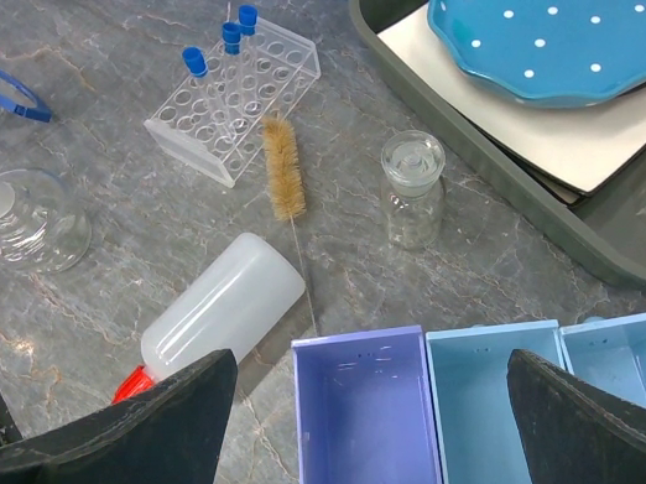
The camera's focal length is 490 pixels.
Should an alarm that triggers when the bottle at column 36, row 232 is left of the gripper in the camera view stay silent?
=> no
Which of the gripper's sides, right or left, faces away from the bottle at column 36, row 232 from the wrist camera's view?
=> right
